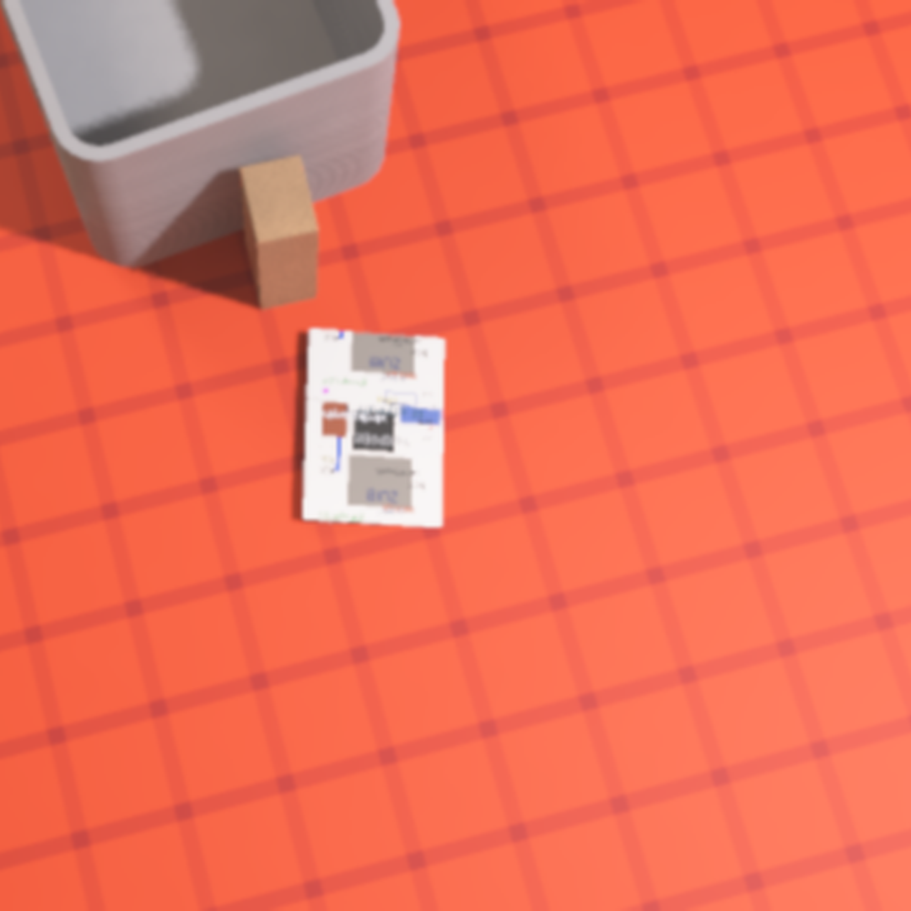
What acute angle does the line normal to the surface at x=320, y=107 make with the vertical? 90°.
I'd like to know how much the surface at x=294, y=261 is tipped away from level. 90°.
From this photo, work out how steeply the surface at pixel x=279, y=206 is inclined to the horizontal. 0°.
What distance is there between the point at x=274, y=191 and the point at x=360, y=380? 14 centimeters.
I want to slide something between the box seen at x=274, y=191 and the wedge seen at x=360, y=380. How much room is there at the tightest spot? 2 centimeters.
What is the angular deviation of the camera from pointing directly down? 15°.
